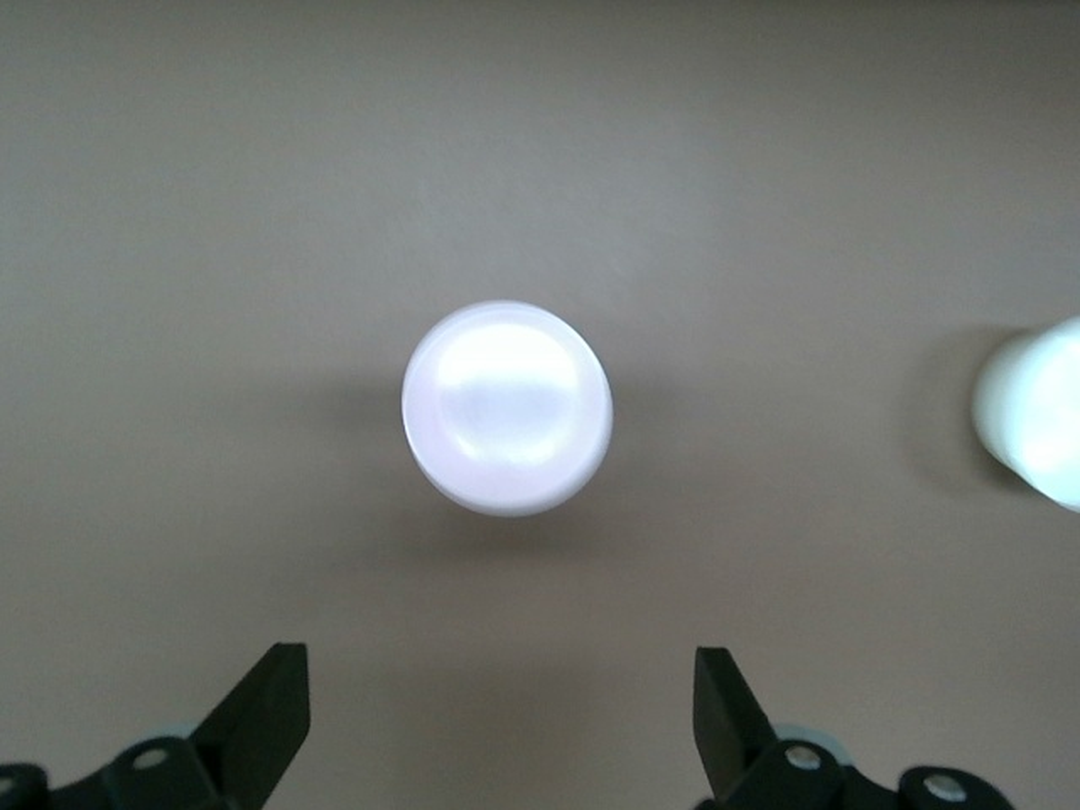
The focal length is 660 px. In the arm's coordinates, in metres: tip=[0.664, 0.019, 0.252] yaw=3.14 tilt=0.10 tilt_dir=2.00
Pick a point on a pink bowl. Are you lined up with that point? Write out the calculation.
Pink bowl: at (508, 409)
Where the gripper would land: (511, 438)
Offset right in the image ~ -0.002 m
Offset up in the image ~ 0.018 m
Image right, in the arm's axes = (cos(yaw), sin(yaw)) = (cos(3.14), sin(3.14)) = (-1.000, 0.002)
Image up, in the arm's axes = (-sin(yaw), cos(yaw)) = (-0.002, -1.000)
Move = offset right * image right + offset up * image up = -0.002 * (-1.000, 0.002) + 0.018 * (-0.002, -1.000) = (0.002, -0.018) m
Goal = tip + move = (0.664, 0.019) + (0.002, -0.018) = (0.666, 0.001) m
Length of the move = sqrt(0.002**2 + (-0.018)**2) = 0.018 m
Lined up (within 0.02 m)? 0.018 < 0.02, so yes
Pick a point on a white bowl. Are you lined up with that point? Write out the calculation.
White bowl: at (1036, 415)
Where the gripper would land: (511, 438)
Offset right in the image ~ 0.324 m
Offset up in the image ~ 0.011 m
Image right, in the arm's axes = (cos(yaw), sin(yaw)) = (cos(3.14), sin(3.14)) = (-1.000, 0.002)
Image up, in the arm's axes = (-sin(yaw), cos(yaw)) = (-0.002, -1.000)
Move = offset right * image right + offset up * image up = 0.324 * (-1.000, 0.002) + 0.011 * (-0.002, -1.000) = (-0.324, -0.010) m
Goal = tip + move = (0.664, 0.019) + (-0.324, -0.010) = (0.340, 0.009) m
Length of the move = sqrt((-0.324)**2 + (-0.010)**2) = 0.324 m
Lined up (within 0.02 m)? 0.324 >= 0.02, so no
